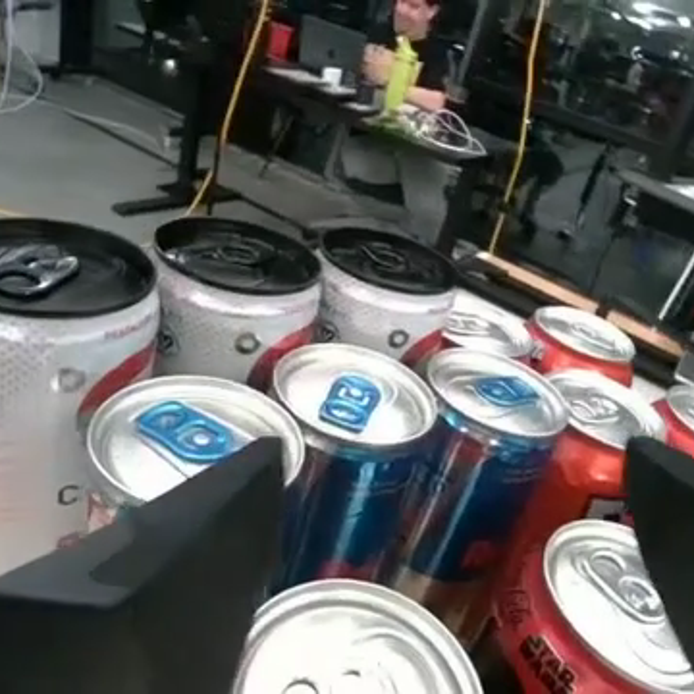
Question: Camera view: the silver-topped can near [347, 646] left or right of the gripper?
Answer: left

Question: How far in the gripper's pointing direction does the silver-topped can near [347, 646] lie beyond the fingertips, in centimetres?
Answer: 0.8 centimetres

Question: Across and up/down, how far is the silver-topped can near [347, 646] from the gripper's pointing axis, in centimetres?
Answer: left by 2.0 centimetres, down by 5.0 centimetres

